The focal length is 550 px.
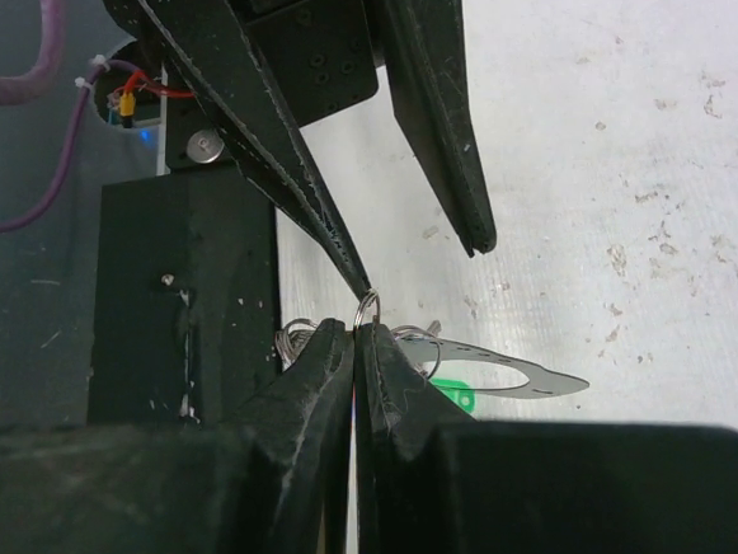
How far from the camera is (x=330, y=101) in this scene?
7.91 inches

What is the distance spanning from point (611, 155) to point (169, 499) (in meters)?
0.408

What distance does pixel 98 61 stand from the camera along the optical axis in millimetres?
465

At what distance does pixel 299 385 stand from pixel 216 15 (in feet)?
0.317

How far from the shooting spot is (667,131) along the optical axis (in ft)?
1.259

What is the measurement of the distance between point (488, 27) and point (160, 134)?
0.902ft

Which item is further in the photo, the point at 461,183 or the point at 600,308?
the point at 600,308

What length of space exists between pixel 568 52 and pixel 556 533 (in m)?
0.449

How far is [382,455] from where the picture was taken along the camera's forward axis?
7.4 cm

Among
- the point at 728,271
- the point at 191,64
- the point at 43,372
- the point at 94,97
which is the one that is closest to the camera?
the point at 191,64

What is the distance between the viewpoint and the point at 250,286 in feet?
1.271

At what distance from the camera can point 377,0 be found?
16.4 cm

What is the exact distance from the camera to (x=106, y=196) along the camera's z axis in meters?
0.425

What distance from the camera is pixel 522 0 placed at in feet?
1.431

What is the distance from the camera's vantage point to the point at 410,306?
0.368 m

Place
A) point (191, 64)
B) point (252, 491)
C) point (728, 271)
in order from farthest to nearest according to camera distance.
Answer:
point (728, 271)
point (191, 64)
point (252, 491)

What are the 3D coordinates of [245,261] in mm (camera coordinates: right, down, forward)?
(-88, -11, 394)

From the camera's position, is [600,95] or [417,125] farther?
[600,95]

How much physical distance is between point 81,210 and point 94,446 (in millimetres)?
449

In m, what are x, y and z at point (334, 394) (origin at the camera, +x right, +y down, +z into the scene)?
(-0.006, 0.021, 0.099)

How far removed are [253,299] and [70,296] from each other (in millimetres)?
141

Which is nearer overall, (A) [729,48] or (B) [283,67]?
(B) [283,67]

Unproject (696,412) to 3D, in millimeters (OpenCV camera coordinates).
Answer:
(193, 79, 325)
